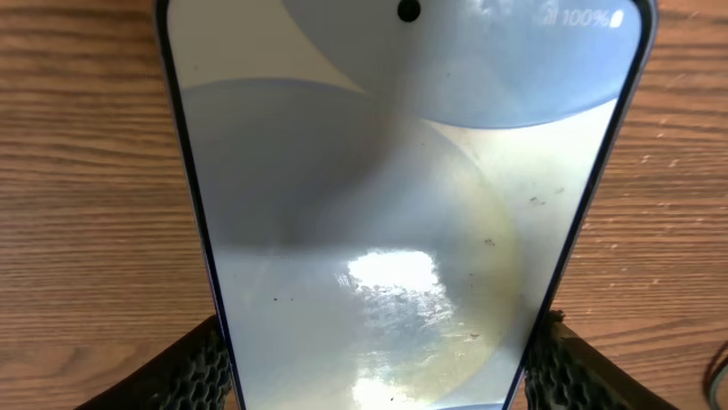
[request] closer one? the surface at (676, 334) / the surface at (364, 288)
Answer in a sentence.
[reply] Of the surface at (676, 334) and the surface at (364, 288), the one in front from the camera's view is the surface at (364, 288).
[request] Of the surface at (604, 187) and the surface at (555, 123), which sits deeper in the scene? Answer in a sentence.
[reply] Comparing how far the surface at (604, 187) and the surface at (555, 123) are from the camera, the farther is the surface at (604, 187).
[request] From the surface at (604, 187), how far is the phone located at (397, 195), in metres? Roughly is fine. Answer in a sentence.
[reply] As the crow flies, the surface at (604, 187) to the phone located at (397, 195) is 0.12 metres.
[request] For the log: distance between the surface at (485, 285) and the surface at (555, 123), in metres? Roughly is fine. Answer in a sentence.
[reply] The real-world distance between the surface at (485, 285) and the surface at (555, 123) is approximately 0.04 metres.
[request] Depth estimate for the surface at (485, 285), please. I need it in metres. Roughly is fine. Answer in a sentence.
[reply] The distance between the lens and the surface at (485, 285) is 0.08 metres.
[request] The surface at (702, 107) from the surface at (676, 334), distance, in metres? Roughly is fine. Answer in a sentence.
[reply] The 3D distance between the surface at (702, 107) and the surface at (676, 334) comes to 0.14 metres.
